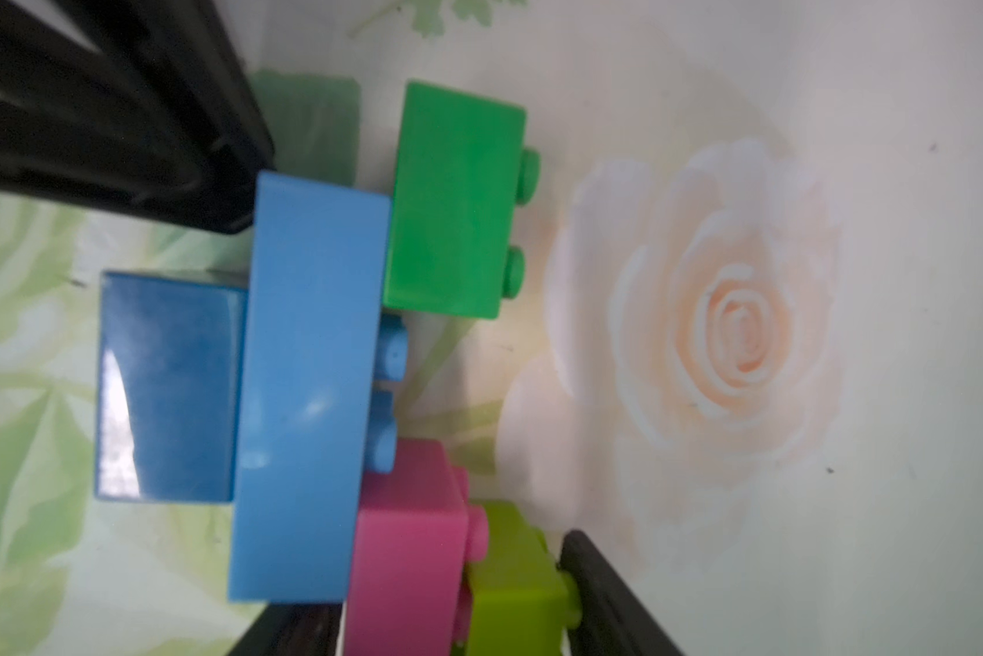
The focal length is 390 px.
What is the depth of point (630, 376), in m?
0.11
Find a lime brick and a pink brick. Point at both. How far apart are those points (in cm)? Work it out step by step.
Lime brick: pixel (514, 587), depth ≈ 7.9 cm
Pink brick: pixel (406, 555), depth ≈ 7.3 cm
Offset across the image ≈ 2.3 cm
Depth offset = 7.9 − 7.3 = 0.6 cm
Distance = √(offset across the image² + depth offset²) = √(2.3² + 0.6²) = 2.4 cm
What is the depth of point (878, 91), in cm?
11.8
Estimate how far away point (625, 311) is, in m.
0.11
